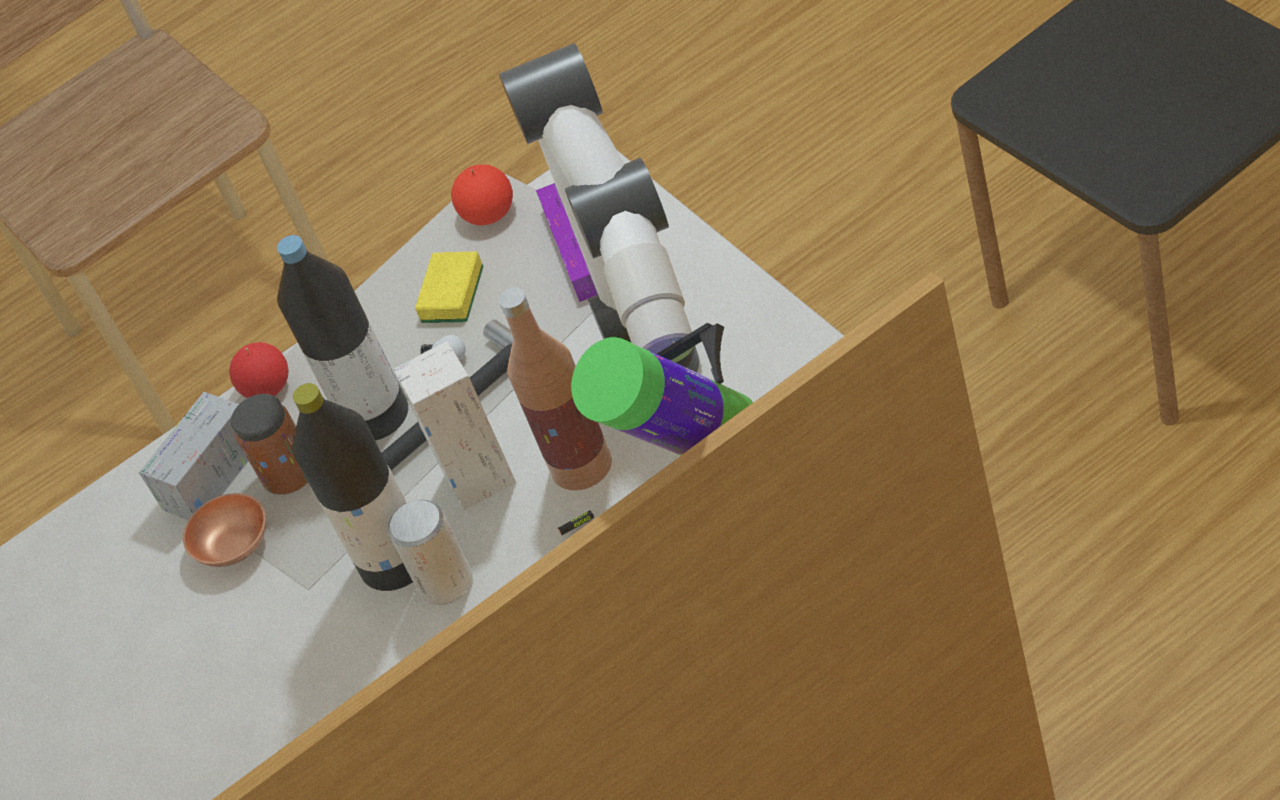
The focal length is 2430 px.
Prompt: Checking: how far is the bottle located at column 651, row 396 from my camera right now? Give it in meters. Just the number.
Response: 2.46

Prompt: Checking: how far is the box located at column 455, row 425 from my camera right now? Give it in meters. Just the number.
Response: 2.79

Prompt: Checking: how far is the can located at column 430, row 552 from my camera right now? Give it in meters. Just the number.
Response: 2.73

Prompt: Checking: how far is the bowl located at column 225, row 530 from my camera right now? Give it in meters. Just the number.
Response: 2.96

